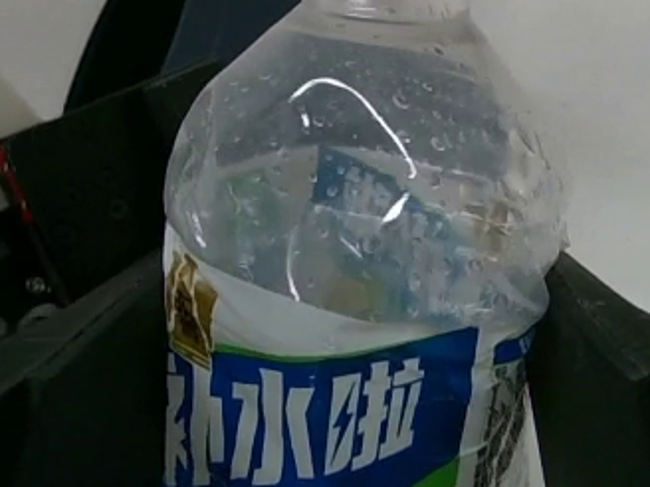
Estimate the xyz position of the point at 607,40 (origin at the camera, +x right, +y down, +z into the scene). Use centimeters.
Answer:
(19.4, -13.9, 51.5)

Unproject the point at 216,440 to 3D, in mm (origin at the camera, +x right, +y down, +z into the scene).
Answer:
(-15, 27, 113)

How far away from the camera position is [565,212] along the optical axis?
0.51 meters

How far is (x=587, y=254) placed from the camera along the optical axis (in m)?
0.48

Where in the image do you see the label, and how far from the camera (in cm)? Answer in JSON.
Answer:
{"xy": [341, 448], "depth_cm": 10.7}

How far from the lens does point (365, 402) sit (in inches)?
4.14

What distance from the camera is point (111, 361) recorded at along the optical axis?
10.7 centimetres

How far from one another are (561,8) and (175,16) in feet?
1.00

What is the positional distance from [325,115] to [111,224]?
0.10 m

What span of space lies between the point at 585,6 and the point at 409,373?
0.51 meters

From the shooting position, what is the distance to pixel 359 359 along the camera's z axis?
0.339 feet

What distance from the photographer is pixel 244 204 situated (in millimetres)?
111

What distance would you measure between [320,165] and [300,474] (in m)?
0.04

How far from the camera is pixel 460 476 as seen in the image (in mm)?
112

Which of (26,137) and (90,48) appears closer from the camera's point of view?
(26,137)

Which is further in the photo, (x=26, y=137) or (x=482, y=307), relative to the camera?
(x=26, y=137)

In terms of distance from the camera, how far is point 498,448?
115 mm
